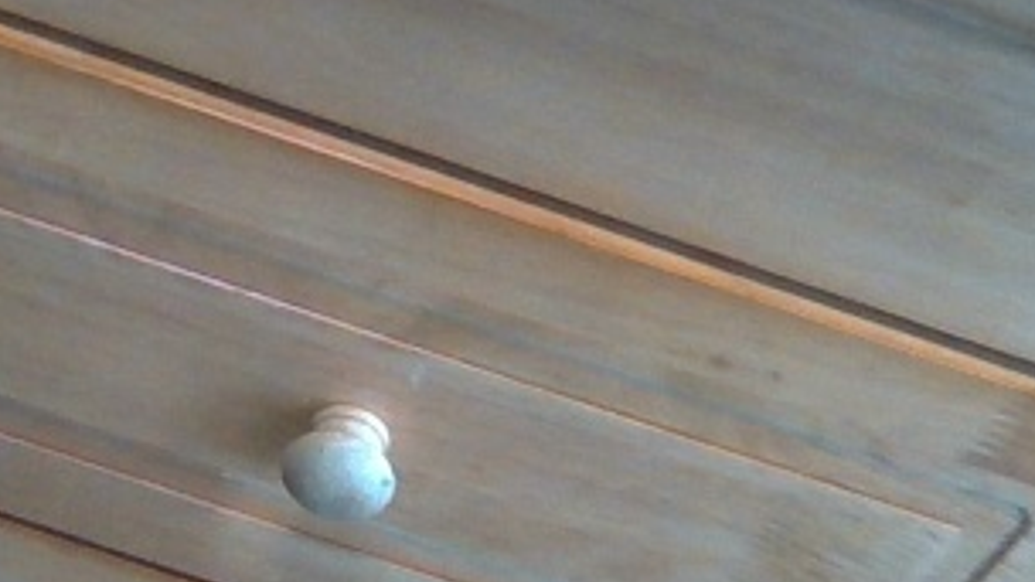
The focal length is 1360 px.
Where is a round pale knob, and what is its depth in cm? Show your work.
Position in the image: (338, 471)
Edge pixels: (338, 406), (338, 519)
Size in the image = 519 − 406 = 113 px
True size ≈ 2.5 cm
Depth = focal length × true size ÷ size in the image = 1360 × 2.5 ÷ 113 = 30.1 cm
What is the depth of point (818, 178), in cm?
24.6
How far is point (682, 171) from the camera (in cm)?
25.0
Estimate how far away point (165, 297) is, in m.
0.298
